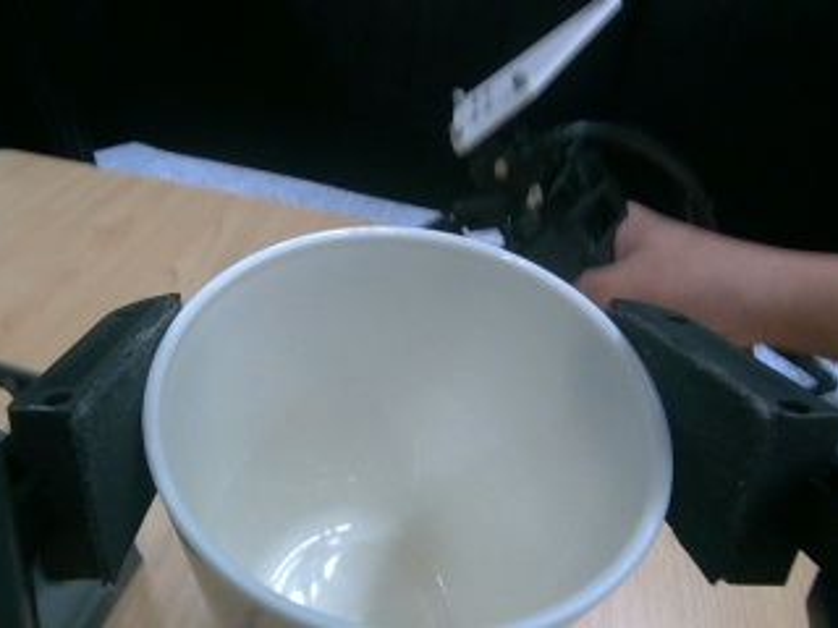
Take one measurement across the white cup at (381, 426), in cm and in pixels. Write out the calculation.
Actual span ≈ 7.3 cm
Edges: (142, 426), (666, 426)
Apparent span = 666 − 142 = 524 px
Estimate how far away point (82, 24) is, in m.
1.20
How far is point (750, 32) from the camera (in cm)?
78.6
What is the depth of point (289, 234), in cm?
40.1
